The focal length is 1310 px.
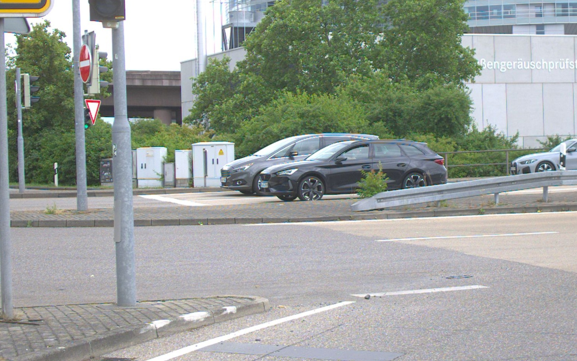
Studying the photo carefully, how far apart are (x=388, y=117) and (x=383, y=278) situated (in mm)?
39185

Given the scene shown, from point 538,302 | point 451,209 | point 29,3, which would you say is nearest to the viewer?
point 29,3

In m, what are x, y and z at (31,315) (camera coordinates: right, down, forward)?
(-2.13, 1.11, 10.87)

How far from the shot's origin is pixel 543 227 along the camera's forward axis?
22141 mm

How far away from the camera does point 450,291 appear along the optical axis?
43.7ft

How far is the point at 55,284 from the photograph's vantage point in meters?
14.5

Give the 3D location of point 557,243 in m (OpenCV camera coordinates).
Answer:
(3.91, 0.91, 19.01)

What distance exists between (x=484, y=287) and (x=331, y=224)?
10012 mm

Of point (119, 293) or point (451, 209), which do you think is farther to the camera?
point (451, 209)

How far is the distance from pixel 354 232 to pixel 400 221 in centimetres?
297

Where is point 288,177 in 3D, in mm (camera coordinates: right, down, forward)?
(9, -72, 30685)

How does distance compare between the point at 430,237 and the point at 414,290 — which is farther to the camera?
the point at 430,237

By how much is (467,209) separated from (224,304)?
46.3ft

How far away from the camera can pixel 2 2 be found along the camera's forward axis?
10.1 metres

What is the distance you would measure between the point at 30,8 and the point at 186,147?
42.5m

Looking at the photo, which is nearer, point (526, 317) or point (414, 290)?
point (526, 317)

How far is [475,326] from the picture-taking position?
425 inches

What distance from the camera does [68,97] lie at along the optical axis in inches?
2236

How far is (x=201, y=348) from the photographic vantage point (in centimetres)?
951

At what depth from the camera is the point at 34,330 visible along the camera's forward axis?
32.4 ft

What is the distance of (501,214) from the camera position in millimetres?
25334

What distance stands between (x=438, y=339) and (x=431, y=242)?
9431 millimetres

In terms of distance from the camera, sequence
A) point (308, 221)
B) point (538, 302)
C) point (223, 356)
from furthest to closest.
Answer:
point (308, 221)
point (538, 302)
point (223, 356)
